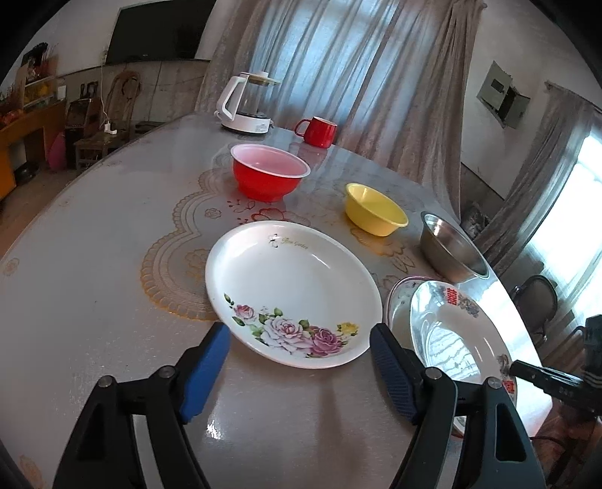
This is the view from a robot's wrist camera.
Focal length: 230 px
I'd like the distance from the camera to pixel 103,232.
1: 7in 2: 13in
1
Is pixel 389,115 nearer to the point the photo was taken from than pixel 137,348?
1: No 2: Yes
1
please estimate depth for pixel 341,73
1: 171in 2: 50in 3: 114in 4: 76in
2
